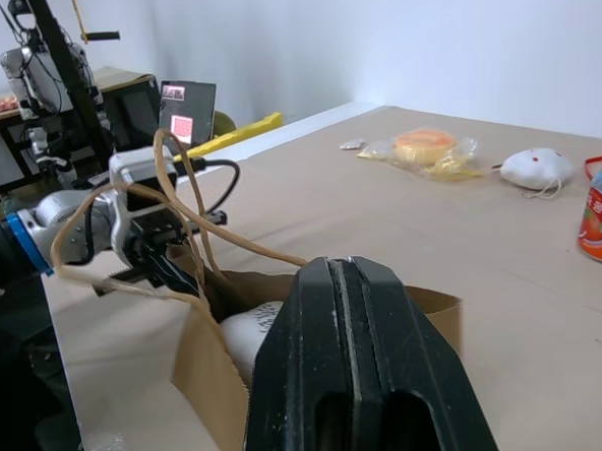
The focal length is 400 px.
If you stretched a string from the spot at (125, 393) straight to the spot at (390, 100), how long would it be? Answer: 0.804 m.
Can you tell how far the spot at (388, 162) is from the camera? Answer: 0.659 m.
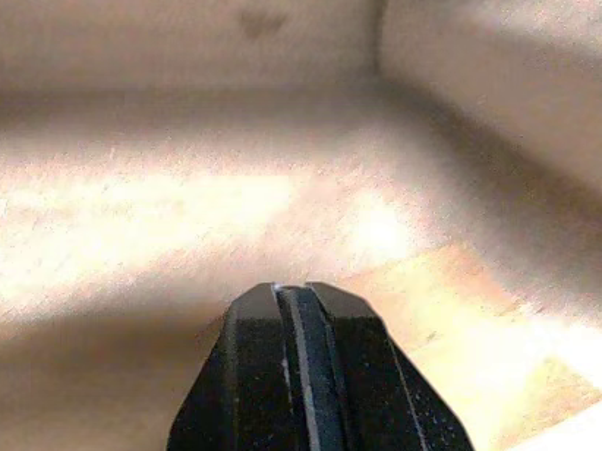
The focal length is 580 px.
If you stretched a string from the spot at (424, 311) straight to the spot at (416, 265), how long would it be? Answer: 0.012 m.
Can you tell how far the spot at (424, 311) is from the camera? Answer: 0.122 m.
